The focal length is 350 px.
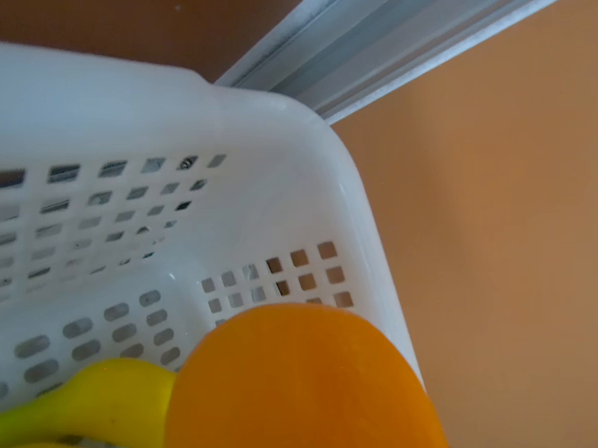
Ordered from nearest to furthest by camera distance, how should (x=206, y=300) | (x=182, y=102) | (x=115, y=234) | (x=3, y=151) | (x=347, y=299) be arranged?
(x=3, y=151)
(x=182, y=102)
(x=115, y=234)
(x=347, y=299)
(x=206, y=300)

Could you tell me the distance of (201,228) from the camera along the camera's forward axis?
0.165 metres

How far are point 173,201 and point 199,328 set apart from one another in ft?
0.264

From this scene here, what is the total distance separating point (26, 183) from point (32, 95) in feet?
0.071

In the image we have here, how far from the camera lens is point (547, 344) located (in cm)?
21.4

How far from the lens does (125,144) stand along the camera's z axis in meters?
0.087

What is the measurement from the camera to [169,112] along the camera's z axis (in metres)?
0.089

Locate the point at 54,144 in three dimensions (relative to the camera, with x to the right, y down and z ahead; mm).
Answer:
(-50, -15, 76)

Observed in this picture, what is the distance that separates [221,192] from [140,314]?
72 millimetres

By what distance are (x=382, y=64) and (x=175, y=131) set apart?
103mm

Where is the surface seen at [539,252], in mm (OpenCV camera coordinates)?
(152, 17, 209)

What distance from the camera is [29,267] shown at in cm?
11.3

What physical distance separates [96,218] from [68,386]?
0.064 metres

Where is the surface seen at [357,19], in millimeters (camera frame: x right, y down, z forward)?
(23, -72, 136)

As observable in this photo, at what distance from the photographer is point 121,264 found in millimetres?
153

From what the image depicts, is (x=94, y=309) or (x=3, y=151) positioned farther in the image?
(x=94, y=309)

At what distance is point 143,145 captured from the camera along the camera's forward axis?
0.296 ft

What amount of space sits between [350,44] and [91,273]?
136mm

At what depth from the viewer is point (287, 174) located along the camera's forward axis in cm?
14.0

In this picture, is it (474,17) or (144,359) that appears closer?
(474,17)

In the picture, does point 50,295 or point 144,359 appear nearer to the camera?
point 50,295

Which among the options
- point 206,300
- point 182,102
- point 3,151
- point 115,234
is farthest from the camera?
point 206,300

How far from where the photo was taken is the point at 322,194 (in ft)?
0.465
